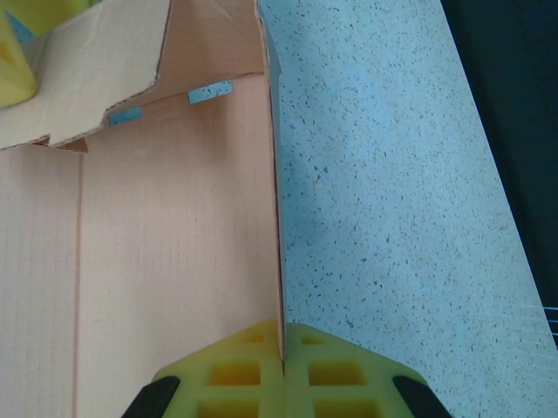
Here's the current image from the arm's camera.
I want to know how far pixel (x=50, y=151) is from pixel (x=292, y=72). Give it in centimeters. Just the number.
16.0
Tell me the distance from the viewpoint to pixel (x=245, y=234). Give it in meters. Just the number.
0.124
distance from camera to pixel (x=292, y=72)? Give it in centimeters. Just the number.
23.9
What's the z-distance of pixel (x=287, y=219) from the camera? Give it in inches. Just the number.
8.6
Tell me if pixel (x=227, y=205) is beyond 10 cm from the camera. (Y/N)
Y.
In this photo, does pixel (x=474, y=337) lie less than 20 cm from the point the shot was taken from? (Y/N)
N.
